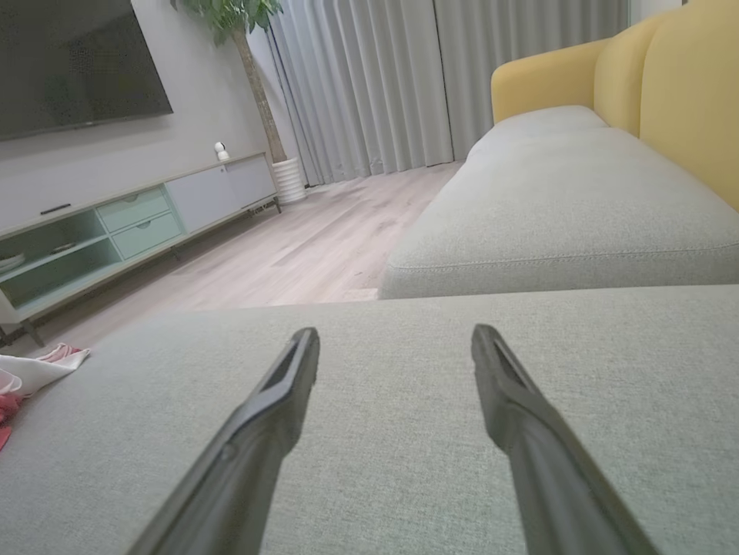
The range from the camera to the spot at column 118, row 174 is 2.5m.
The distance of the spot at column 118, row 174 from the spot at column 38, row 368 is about 2.5m.
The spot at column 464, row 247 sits 0.6m from the camera.
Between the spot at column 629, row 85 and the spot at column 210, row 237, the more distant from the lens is the spot at column 210, row 237.
